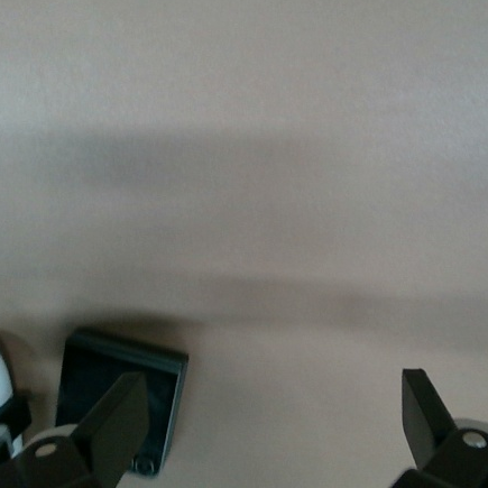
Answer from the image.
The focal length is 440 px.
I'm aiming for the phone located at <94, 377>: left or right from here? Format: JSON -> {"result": "left"}
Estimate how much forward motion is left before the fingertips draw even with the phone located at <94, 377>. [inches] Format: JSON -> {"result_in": 3.4}
